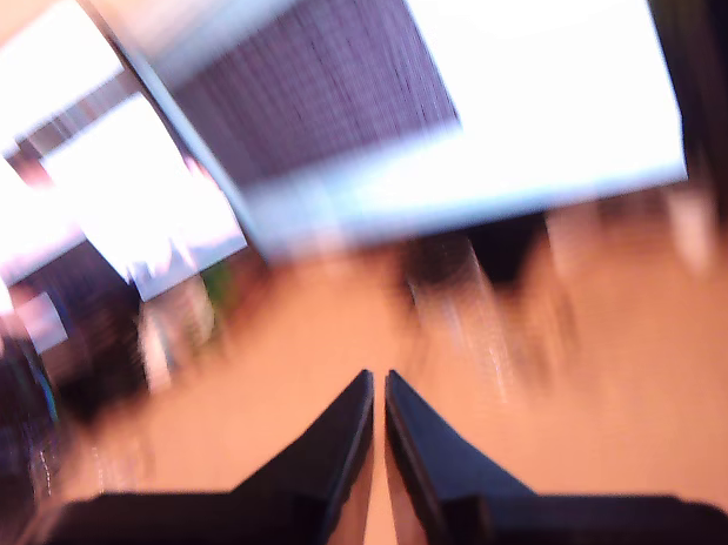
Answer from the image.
depth to the spot at <443, 527>:
7.1cm
depth to the spot at <607, 348>:
44.0cm
depth to the spot at <690, 71>:
39.2cm
depth to the spot at <132, 159>:
75.2cm
